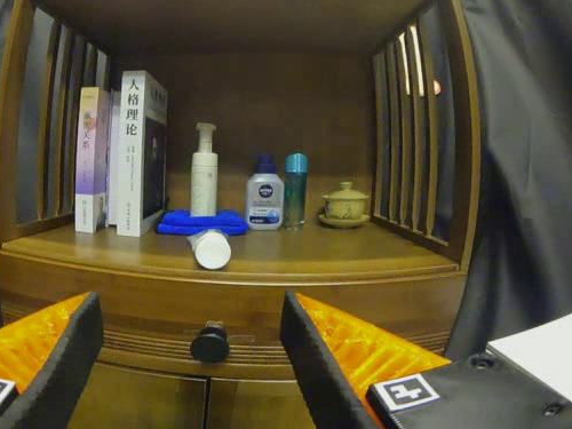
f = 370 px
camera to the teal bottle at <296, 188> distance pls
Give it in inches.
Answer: around 24 in
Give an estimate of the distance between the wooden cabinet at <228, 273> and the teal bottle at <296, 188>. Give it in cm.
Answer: around 28 cm
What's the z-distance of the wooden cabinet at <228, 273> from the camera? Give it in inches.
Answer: around 15 in
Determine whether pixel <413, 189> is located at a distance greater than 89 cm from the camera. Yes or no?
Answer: no
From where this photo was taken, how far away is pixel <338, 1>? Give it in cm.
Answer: around 44 cm
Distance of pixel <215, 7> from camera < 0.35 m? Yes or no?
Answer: no
